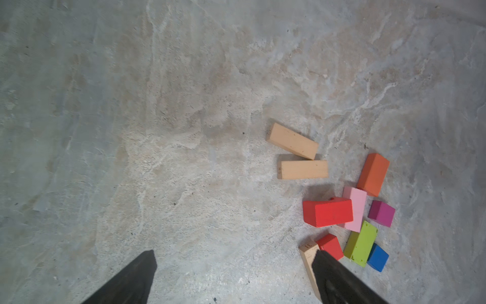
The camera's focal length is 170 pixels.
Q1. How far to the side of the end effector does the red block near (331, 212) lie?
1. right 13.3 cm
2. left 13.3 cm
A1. 1.

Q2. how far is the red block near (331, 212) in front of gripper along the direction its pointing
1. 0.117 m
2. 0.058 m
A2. 1.

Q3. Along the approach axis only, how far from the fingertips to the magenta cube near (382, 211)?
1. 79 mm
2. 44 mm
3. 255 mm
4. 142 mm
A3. 4.

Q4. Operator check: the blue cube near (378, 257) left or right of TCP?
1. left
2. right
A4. 2.

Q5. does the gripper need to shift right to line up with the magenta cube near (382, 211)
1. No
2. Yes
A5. 2.

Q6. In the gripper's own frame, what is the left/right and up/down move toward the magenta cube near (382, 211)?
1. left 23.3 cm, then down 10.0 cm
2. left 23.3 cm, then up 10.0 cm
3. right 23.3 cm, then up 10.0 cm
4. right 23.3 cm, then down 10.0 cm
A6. 4.

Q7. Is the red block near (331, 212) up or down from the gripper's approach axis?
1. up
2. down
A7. 2.

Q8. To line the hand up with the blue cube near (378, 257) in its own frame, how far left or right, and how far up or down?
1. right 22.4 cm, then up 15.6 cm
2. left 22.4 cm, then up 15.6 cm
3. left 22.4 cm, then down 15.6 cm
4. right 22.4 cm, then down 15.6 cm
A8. 4.

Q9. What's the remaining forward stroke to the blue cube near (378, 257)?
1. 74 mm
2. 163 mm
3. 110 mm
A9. 3.

